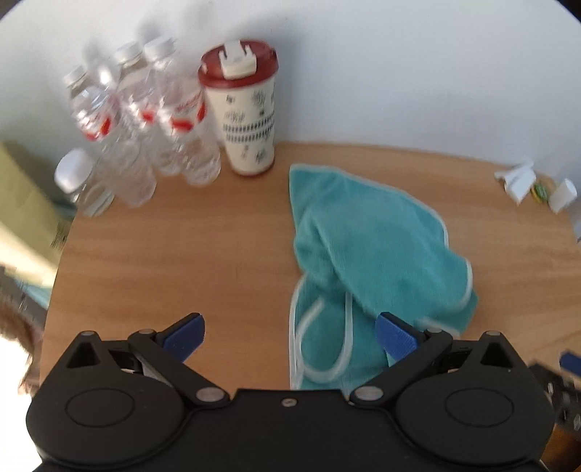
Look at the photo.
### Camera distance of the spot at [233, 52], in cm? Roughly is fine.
Approximately 23 centimetres

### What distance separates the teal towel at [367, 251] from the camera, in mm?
Approximately 252 millimetres

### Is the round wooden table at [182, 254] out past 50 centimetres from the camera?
No

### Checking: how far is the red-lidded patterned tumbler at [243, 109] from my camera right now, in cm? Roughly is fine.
Approximately 26 centimetres

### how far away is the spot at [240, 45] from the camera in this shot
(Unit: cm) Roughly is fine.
Approximately 24 centimetres

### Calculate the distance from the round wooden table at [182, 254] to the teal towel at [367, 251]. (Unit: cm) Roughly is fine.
Approximately 23 centimetres

